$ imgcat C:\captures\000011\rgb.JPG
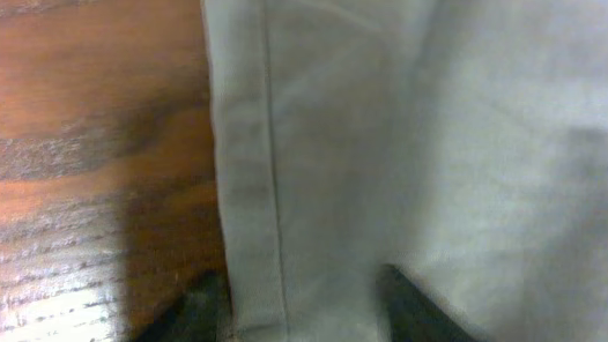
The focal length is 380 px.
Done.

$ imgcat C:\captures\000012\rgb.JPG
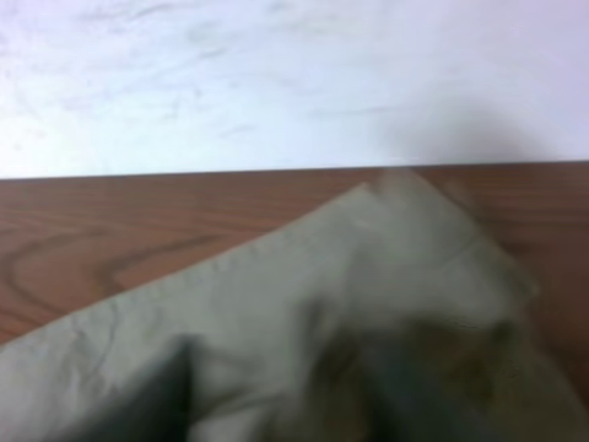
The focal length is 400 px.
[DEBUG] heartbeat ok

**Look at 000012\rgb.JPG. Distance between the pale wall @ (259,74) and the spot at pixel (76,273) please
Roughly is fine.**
About 21cm

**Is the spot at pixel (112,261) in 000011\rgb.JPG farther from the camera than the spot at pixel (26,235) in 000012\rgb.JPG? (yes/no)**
No

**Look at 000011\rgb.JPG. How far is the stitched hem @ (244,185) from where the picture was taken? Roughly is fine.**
About 10cm

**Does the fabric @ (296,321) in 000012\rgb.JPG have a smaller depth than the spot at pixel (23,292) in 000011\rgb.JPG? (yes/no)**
No

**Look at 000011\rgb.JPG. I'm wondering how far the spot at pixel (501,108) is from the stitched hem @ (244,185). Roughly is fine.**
About 8cm

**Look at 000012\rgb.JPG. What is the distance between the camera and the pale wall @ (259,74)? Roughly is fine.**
About 24cm

